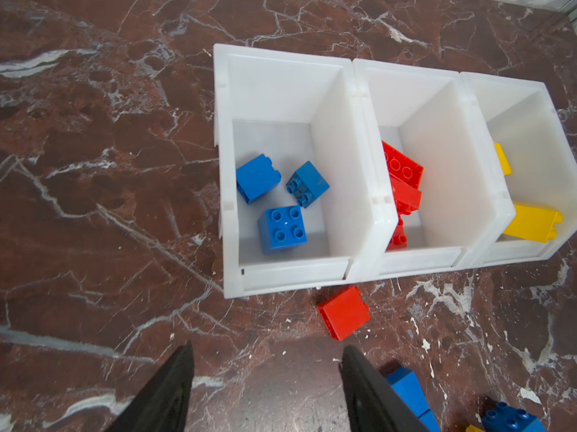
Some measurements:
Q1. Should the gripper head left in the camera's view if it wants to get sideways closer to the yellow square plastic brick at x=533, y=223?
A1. no

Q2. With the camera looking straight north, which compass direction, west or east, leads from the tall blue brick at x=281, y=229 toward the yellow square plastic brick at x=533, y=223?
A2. east

